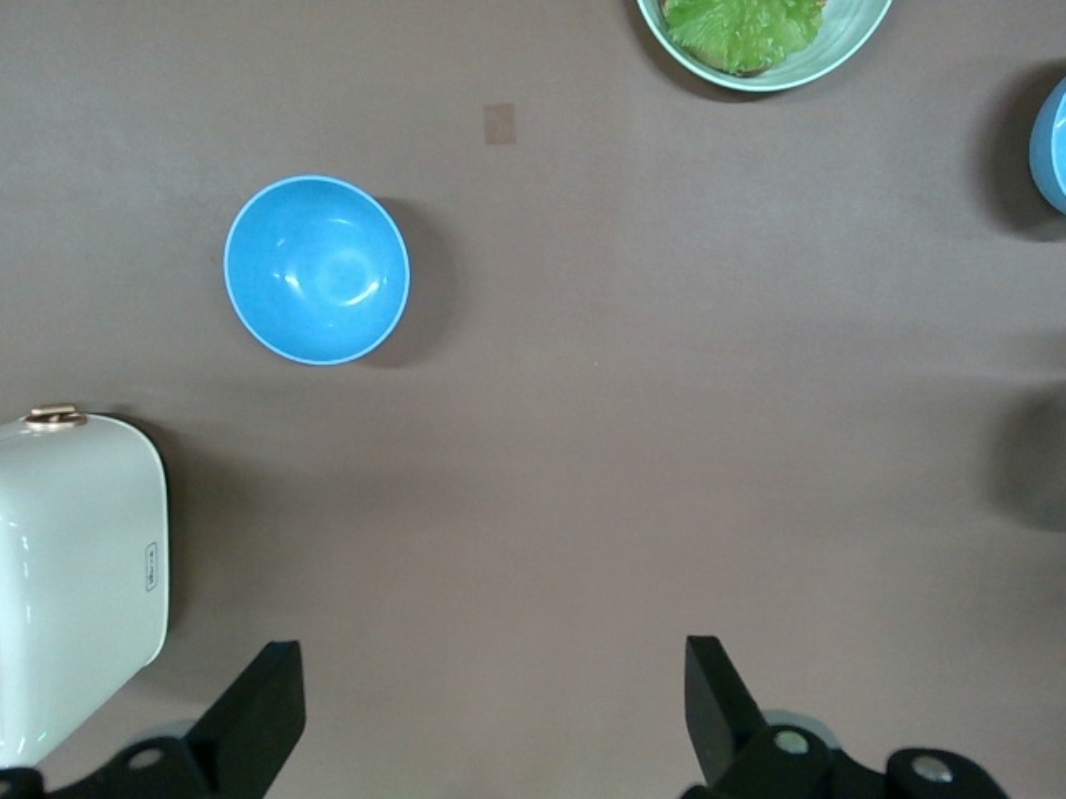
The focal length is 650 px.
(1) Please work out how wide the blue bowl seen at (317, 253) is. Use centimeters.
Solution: About 13.1 cm.
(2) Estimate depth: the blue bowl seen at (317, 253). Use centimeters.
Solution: Its depth is about 50.0 cm.
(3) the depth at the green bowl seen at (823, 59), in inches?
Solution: Approximately 18.4 in.
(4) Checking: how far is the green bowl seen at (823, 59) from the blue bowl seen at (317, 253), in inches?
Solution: Close to 15.9 in.
